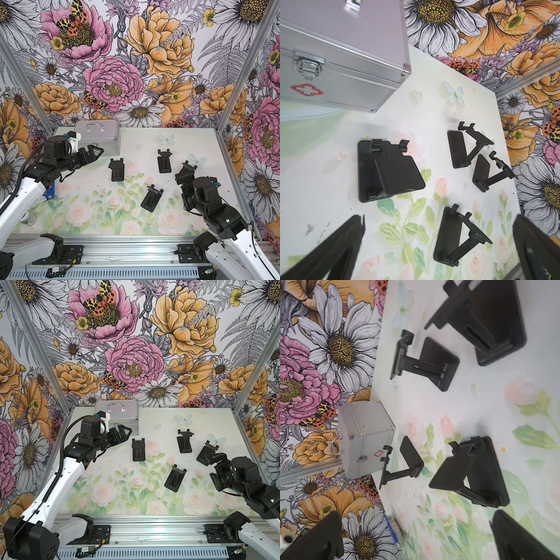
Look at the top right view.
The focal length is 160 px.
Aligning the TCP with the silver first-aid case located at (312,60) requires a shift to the left.
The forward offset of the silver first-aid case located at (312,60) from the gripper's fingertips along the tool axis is 0.15 meters.
